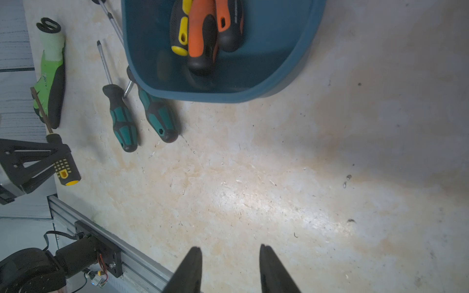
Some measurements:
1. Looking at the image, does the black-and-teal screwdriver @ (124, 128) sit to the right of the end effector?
no
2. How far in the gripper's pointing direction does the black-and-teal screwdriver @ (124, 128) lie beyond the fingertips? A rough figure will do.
171 millimeters
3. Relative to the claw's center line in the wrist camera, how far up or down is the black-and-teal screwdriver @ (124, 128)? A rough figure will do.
up 12 millimeters
